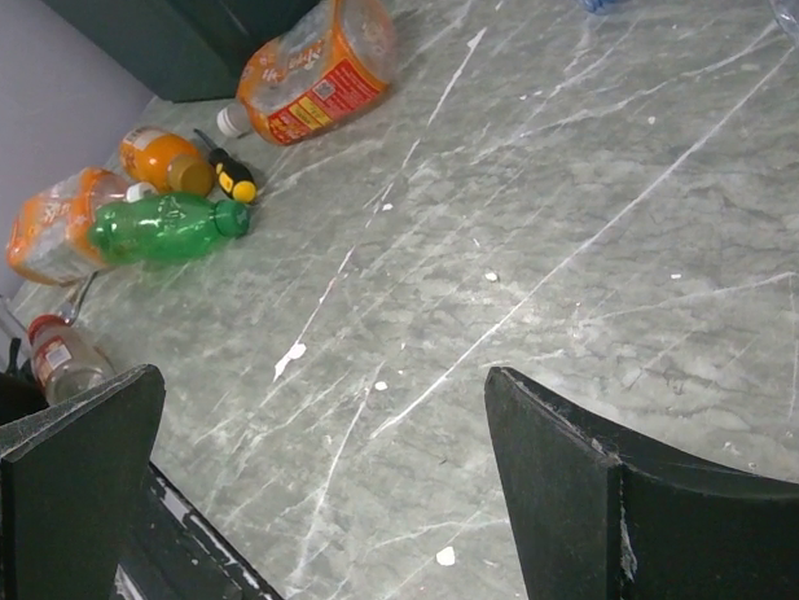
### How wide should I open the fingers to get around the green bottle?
6.0 centimetres

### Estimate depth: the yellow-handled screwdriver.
50.7 centimetres

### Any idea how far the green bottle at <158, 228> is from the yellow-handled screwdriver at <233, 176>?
8.1 centimetres

